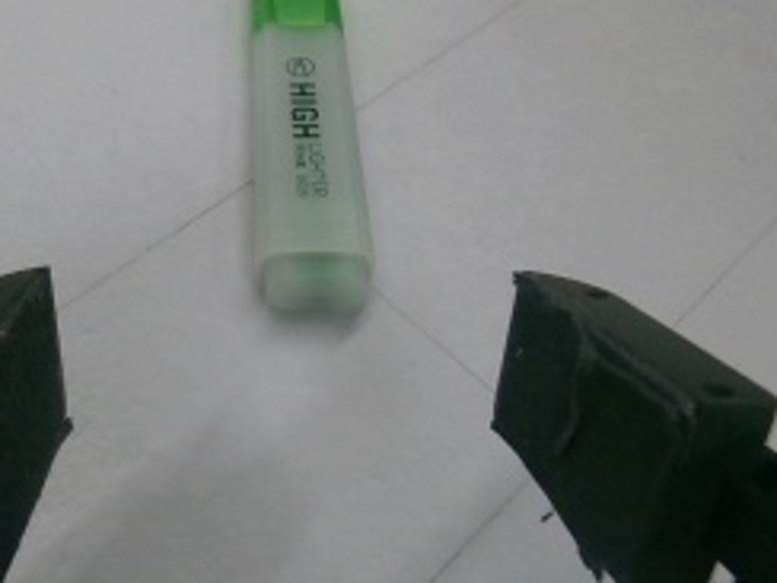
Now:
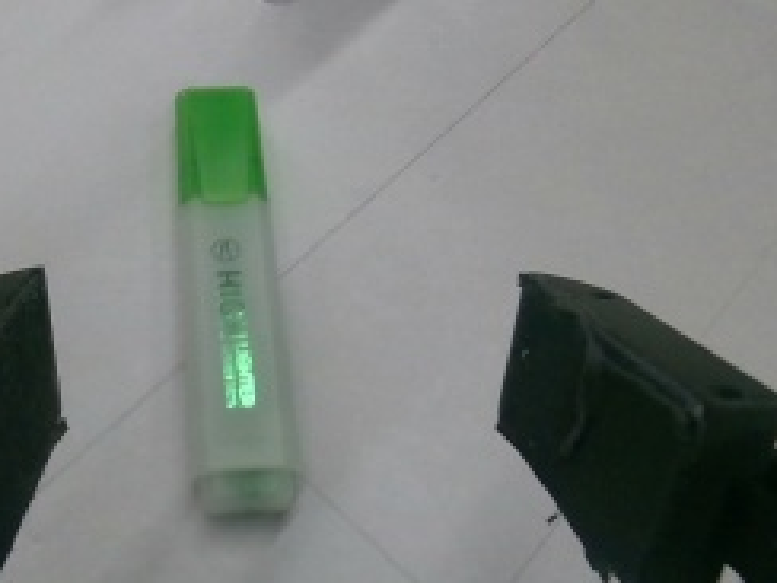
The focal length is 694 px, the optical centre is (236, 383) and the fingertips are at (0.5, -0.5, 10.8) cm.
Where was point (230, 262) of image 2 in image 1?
[304, 76]
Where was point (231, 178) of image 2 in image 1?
[307, 7]
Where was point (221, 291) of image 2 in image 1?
[294, 99]
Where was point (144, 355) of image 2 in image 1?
[210, 172]
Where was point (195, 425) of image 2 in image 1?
[263, 218]
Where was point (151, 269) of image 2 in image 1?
[220, 100]
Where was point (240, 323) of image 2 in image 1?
[313, 127]
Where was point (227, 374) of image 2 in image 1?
[298, 171]
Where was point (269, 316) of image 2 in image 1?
[343, 125]
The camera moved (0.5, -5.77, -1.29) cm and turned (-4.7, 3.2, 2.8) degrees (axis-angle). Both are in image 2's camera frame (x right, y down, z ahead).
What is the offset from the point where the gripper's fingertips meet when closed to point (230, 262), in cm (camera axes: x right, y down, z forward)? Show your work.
Match in image 1: (304, 76)
Lens distortion: small
Corrected for the turn = (304, 76) rotated by (4.7, -3.2, -2.8) degrees = (250, 4)
Parallax in y = 4 - 262 = -258 px
Pixels from centre = 4 - 383 = -379 px
Depth = (focal length × move down - pixels from centre × move ahead) / parallax = (694 × (-5.77) - (-379) × (-1.29)) / (-258) = (-4004.38 - 488.91) / (-258) = -4493.29 / (-258) = 17.4 cm
Right of the camera = (x - centre x) × depth / focal length = (230 - 236) × 17.4 / 694 = -0.2 cm
Down from the camera = (y - centre y) × depth / focal length = (262 - 383) × 17.4 / 694 = -3.0 cm
From the fingertips = (right, down, depth) - fingertips = (-0.2, -3.0, 17.4) - (0.5, -0.5, 10.8) = (-0.7, -2.5, 6.6) cm
Between the fingers? no
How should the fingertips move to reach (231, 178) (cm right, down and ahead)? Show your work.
Match in image 1: (307, 7)
Lens distortion: small
Corrected for the turn = (307, 7) rotated by (4.7, -3.2, -2.8) degrees = (250, -71)
Parallax in y = -71 - 178 = -249 px
Pixels from centre = -71 - 383 = -454 px
Depth = (focal length × move down - pixels from centre × move ahead) / parallax = (694 × (-5.77) - (-454) × (-1.29)) / (-249) = (-4004.38 - 585.66) / (-249) = -4590.04 / (-249) = 18.4 cm
Right of the camera = (x - centre x) × depth / focal length = (231 - 236) × 18.4 / 694 = -0.1 cm
Down from the camera = (y - centre y) × depth / focal length = (178 - 383) × 18.4 / 694 = -5.4 cm
From the fingertips = (right, down, depth) - fingertips = (-0.1, -5.4, 18.4) - (0.5, -0.5, 10.8) = (-0.6, -4.9, 7.6) cm
Between the fingers? no
